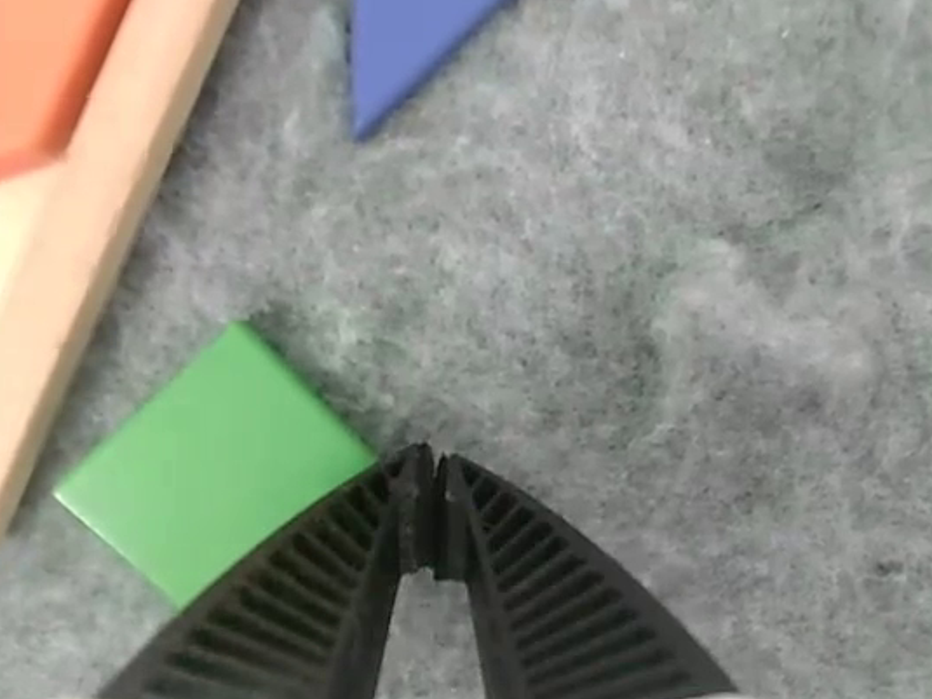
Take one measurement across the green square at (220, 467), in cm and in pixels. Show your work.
True size: about 3.4 cm
Opposite edges: (123, 557), (307, 388)
Size in the image = sqrt((307 - 123)^2 + (557 - 388)^2) = 250 px
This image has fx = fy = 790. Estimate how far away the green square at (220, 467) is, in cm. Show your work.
Depth = focal length * true size / size in the image = 790 * 3.4 / 250 = 10.7 cm
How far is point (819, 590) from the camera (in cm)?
13.6
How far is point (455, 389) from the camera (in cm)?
12.7
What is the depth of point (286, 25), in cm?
12.0
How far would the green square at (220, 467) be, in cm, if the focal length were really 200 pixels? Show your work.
Depth = focal length * true size / size in the image = 200 * 3.4 / 250 = 2.7 cm
